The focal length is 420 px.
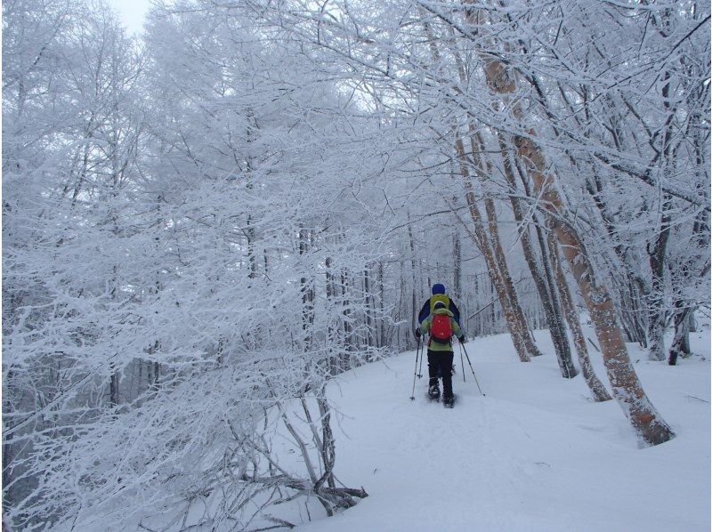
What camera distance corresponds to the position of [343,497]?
391 centimetres

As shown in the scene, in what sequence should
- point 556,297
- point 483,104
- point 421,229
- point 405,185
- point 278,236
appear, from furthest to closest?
point 421,229 > point 556,297 > point 405,185 > point 278,236 > point 483,104

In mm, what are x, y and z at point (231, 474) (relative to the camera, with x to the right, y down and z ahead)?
(-1034, 1737, 3516)

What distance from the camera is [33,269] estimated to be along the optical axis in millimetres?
3215

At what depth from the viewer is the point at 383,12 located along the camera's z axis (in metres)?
3.47

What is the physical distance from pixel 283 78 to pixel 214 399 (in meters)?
2.87

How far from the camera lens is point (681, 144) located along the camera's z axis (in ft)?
17.0

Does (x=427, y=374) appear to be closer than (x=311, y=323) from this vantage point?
No

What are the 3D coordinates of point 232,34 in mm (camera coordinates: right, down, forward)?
(-1337, -2515, 4582)

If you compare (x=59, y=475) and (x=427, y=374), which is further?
(x=427, y=374)

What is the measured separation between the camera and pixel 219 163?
8.42 meters

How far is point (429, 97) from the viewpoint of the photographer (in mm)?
3217

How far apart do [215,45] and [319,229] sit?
18.0 ft

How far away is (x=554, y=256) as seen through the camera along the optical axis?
7031 millimetres

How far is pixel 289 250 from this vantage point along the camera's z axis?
3.67 metres

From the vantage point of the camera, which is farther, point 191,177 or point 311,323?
point 191,177

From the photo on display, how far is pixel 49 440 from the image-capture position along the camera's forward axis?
3.14 meters

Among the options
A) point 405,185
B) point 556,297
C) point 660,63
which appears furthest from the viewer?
point 556,297

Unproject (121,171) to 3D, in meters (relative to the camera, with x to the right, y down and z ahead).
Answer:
(-4.74, -1.91, 8.53)

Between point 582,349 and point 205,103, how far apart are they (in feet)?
23.1

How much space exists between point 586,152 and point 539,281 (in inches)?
189

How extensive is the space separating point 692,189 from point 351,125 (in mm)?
2659

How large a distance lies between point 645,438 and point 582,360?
6.50 ft
